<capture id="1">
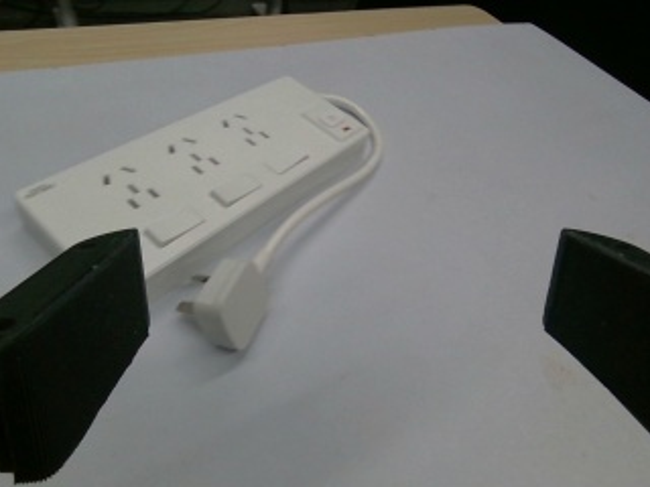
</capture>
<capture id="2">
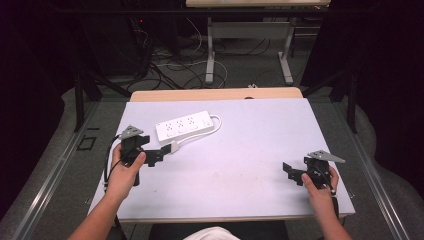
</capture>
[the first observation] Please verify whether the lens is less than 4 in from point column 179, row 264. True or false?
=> false
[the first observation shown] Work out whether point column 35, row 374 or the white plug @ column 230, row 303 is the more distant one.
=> white plug @ column 230, row 303
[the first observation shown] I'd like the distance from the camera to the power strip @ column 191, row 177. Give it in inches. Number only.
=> 10.1
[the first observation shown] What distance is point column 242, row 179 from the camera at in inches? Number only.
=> 10.3
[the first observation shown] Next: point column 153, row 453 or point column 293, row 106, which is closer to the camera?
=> point column 153, row 453
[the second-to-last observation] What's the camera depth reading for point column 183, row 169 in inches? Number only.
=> 10.2
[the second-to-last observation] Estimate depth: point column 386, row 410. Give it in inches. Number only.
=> 8.6
